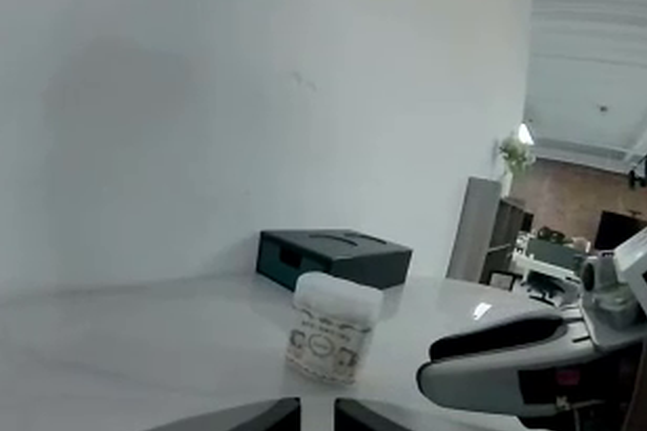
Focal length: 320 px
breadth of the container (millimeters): 60
